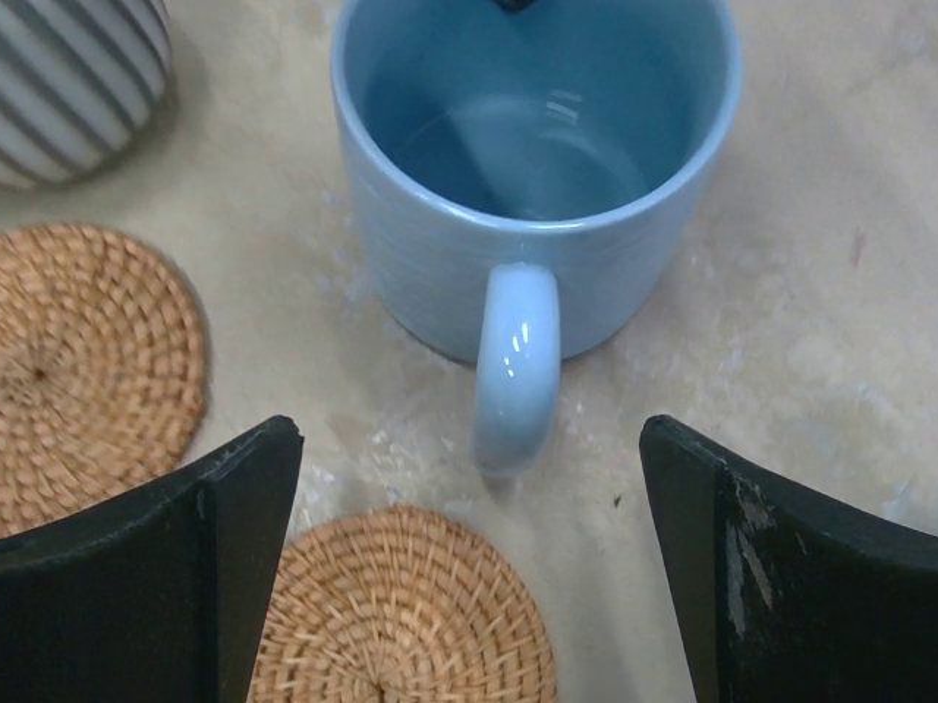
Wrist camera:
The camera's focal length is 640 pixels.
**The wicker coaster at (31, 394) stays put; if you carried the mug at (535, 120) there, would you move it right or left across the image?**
left

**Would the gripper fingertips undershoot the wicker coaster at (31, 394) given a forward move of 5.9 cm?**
No

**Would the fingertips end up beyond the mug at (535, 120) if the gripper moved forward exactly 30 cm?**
Yes

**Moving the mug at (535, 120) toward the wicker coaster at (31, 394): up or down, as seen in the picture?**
down

